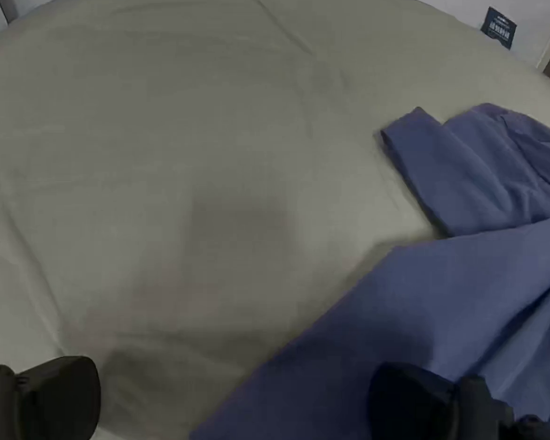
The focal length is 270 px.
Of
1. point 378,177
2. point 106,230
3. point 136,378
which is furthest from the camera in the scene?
point 378,177

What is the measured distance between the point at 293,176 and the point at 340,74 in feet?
0.381

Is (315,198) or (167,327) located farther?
(315,198)

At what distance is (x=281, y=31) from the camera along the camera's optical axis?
0.226 m

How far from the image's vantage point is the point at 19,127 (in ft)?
0.457

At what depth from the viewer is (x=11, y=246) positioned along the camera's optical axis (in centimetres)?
9.7

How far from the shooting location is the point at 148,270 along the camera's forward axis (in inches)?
4.04

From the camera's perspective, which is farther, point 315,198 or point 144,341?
point 315,198

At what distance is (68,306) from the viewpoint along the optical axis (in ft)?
0.294

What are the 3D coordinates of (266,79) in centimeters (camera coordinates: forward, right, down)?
(17.3, -0.3, -9.9)

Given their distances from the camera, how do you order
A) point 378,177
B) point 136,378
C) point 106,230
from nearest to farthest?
point 136,378 → point 106,230 → point 378,177

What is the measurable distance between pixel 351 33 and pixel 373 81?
0.113 meters

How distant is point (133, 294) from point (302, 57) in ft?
0.691

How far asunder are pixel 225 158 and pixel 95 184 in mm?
72

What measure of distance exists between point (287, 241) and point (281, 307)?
2.9cm

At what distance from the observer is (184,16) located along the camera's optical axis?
24.4cm

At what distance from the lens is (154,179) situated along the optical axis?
0.124 meters

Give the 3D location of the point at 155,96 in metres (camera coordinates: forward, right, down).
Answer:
(0.156, -0.077, -0.085)

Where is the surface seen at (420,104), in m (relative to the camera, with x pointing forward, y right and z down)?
(0.186, 0.119, -0.094)

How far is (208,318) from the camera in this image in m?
0.097

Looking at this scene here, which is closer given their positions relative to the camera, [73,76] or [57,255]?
[57,255]

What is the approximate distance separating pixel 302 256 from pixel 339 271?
1.7 centimetres

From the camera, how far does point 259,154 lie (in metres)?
0.137
